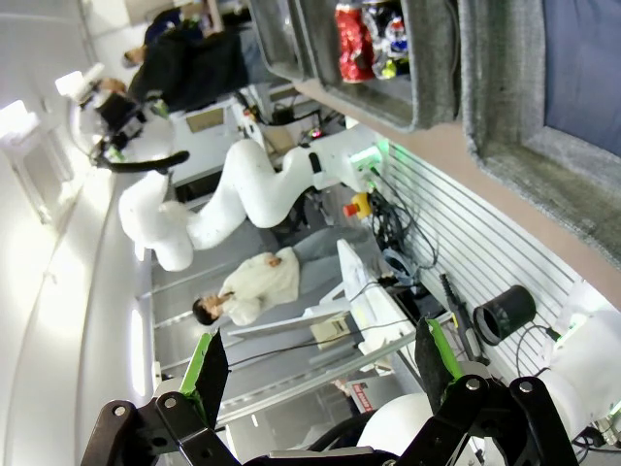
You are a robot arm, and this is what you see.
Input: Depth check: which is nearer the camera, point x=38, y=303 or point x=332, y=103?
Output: point x=332, y=103
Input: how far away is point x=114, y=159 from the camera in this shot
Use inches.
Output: 20.8 inches
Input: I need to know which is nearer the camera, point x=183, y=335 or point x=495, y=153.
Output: point x=495, y=153
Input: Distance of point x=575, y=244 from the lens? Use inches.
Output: 11.2 inches
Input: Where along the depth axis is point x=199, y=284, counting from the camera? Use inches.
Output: 154.3 inches
